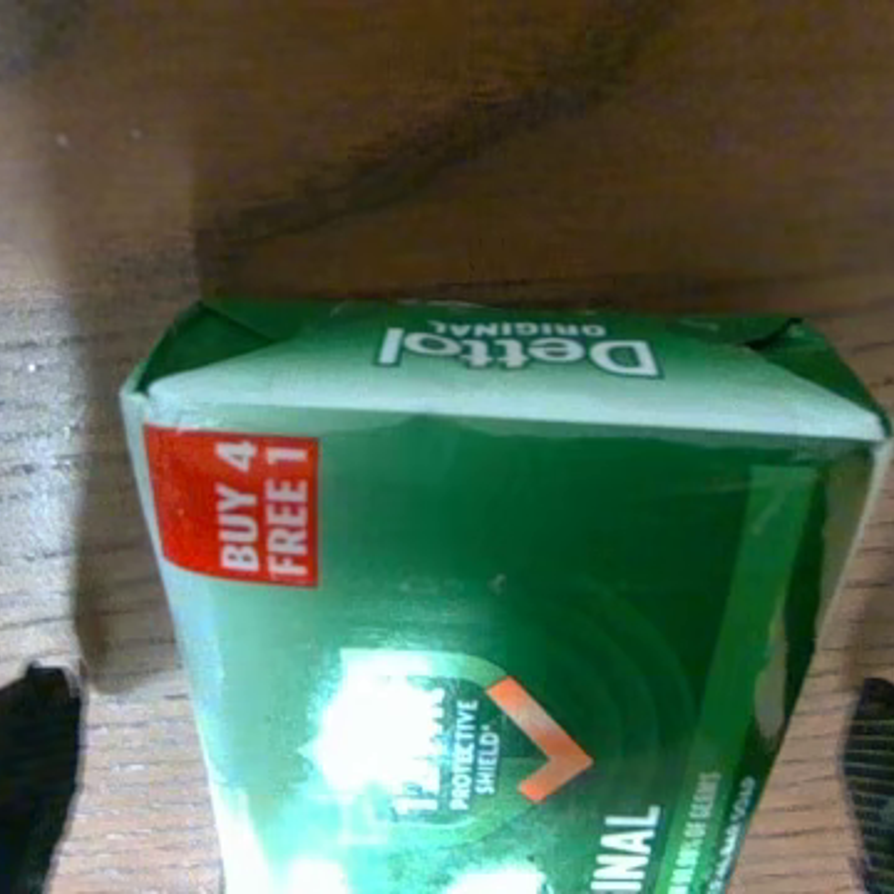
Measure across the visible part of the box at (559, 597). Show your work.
Actual size: about 4.9 cm
Endpoints: (167, 597), (830, 597)
Apparent size = 830 - 167 = 663 px
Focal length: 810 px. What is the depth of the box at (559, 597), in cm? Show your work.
Distance = focal length * actual size / apparent size = 810 * 4.9 / 663 = 6.0 cm
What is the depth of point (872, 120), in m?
0.068
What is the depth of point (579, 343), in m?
0.061
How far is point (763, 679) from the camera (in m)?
0.062
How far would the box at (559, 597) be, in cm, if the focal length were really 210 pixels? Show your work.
Distance = focal length * actual size / apparent size = 210 * 4.9 / 663 = 1.6 cm
